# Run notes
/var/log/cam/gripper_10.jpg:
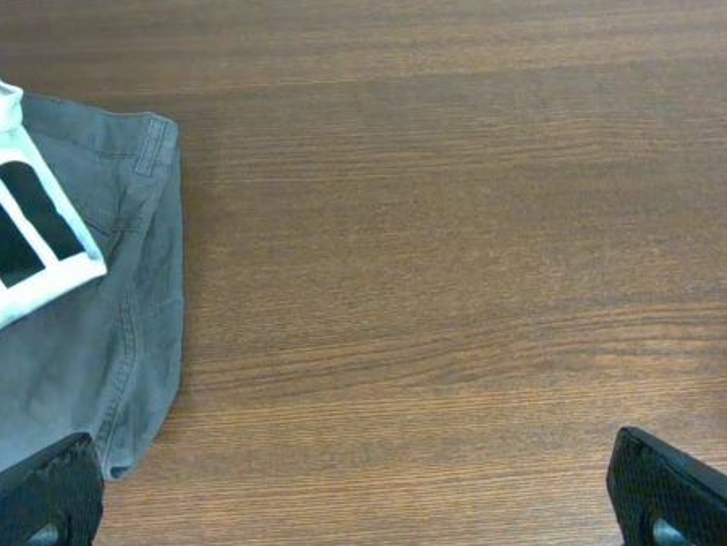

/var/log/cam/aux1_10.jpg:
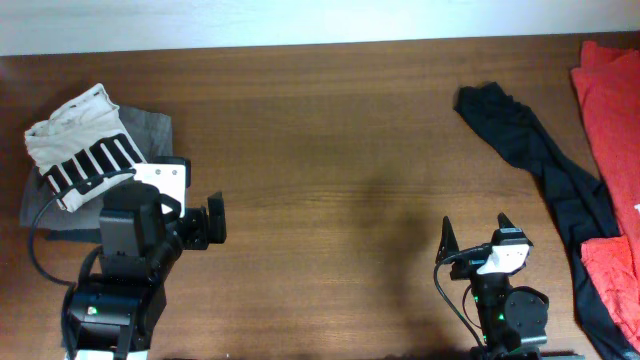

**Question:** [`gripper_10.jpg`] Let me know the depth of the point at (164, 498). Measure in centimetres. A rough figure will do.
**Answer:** 32 cm

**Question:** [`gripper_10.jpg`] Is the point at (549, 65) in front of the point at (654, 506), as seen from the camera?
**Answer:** no

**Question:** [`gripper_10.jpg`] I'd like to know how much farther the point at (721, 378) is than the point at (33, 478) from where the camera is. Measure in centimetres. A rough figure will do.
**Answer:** 28 cm

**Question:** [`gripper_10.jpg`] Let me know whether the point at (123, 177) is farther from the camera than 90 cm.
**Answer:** no

